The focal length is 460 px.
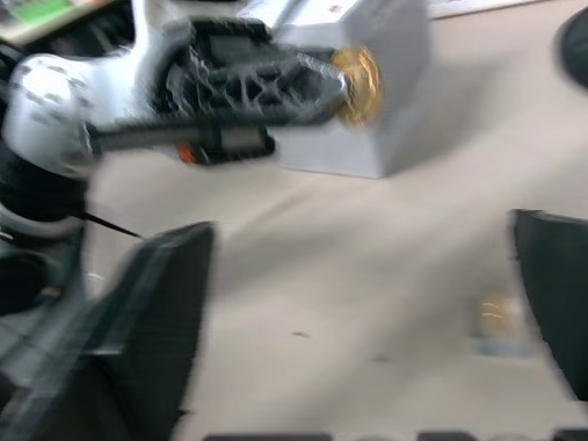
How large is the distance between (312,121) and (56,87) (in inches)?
6.44

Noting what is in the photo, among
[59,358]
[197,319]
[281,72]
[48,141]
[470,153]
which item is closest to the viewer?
[59,358]

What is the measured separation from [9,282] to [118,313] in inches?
11.40

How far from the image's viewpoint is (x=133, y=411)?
0.222 ft

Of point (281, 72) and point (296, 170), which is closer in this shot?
point (281, 72)

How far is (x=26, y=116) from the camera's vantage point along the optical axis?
0.25 m

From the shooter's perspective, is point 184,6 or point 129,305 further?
point 184,6

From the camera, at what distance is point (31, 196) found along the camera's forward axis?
0.914 ft

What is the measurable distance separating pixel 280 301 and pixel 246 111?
18.4 centimetres

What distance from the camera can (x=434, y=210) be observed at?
34.4cm

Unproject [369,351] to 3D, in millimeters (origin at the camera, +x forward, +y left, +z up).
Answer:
(277, -46, -79)

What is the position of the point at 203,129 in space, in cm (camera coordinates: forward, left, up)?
(17.5, 3.4, 3.5)

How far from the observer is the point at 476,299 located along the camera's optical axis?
27.6cm

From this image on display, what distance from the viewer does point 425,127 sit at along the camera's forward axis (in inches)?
16.38

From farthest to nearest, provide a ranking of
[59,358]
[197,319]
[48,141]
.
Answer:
[48,141] > [197,319] > [59,358]

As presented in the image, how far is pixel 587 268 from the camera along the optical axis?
0.240 feet

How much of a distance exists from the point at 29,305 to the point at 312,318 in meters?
0.20

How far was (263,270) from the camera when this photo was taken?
357mm

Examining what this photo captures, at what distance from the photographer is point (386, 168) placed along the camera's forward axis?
0.38 metres

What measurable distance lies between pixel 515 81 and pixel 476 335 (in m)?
0.28

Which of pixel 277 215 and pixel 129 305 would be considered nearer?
pixel 129 305

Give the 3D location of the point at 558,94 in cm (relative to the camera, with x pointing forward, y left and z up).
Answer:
(39.4, -23.8, 11.3)

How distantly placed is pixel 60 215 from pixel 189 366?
25.0 cm
